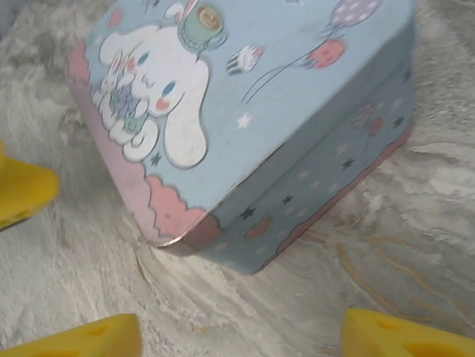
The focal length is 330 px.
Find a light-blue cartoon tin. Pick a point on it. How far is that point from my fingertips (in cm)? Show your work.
Where the fingertips would meet: at (241, 326), depth ≈ 9.3 cm
Light-blue cartoon tin: at (237, 115), depth ≈ 12.5 cm
Ahead = object depth - fingertip depth = 12.5 - 9.3 = 3.2 cm
Right of the fingertips ≈ -0.1 cm
Down from the fingertips ≈ -6.8 cm
Total distance = sqrt(ahead^2 + right^2 + down^2) = sqrt(3.2^2 + (-0.1)^2 + (-6.8)^2) = 7.5 cm
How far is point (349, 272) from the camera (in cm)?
15.8
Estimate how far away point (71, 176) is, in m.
0.297
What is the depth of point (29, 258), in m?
0.283
